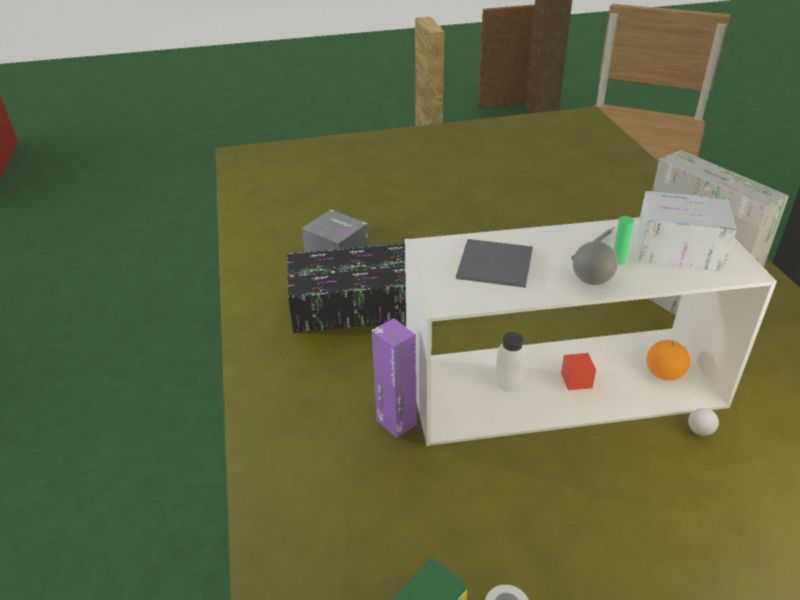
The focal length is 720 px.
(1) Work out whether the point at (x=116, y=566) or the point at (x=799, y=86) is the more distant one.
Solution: The point at (x=799, y=86)
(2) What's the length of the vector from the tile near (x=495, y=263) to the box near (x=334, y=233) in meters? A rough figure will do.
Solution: ~0.5 m
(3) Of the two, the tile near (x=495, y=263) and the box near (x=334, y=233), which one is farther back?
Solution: The box
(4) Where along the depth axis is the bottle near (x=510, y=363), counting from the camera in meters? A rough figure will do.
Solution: ~1.1 m
